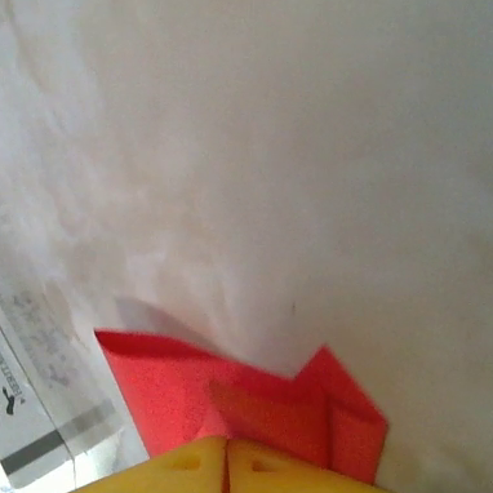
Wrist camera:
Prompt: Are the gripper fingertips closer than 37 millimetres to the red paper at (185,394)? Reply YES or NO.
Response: YES

